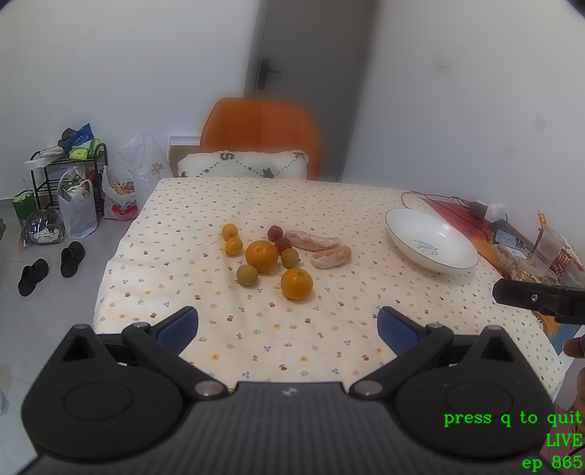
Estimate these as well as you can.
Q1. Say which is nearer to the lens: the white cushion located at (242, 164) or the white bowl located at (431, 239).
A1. white bowl

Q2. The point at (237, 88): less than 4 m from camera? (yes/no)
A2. yes

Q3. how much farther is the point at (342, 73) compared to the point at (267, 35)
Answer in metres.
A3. 0.28

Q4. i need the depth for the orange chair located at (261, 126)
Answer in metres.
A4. 1.00

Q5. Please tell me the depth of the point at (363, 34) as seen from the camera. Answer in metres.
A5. 1.55

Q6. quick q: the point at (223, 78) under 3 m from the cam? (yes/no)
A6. yes

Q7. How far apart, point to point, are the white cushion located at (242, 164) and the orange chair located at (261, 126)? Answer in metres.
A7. 0.23

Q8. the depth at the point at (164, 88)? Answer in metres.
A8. 1.49

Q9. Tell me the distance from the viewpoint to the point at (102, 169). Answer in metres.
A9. 1.53

